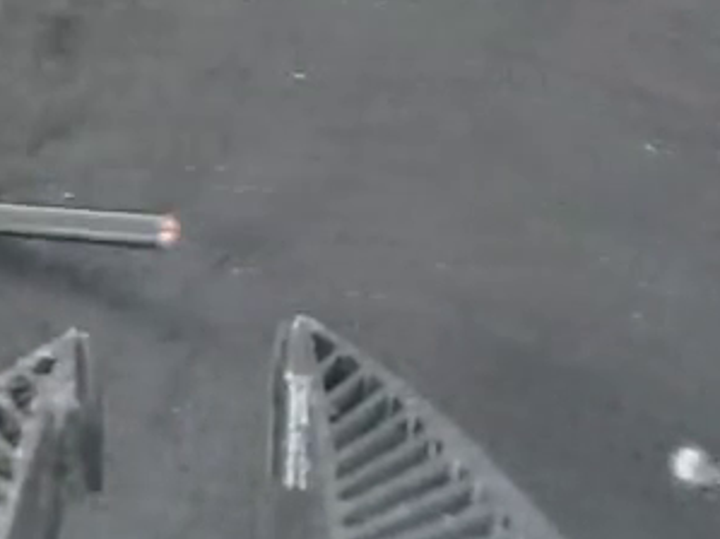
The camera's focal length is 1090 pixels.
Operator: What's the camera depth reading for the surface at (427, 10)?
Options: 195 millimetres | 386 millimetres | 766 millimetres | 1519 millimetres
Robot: 195 millimetres
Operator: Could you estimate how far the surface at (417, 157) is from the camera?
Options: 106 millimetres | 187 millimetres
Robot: 187 millimetres
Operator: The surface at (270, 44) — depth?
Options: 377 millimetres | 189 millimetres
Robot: 189 millimetres
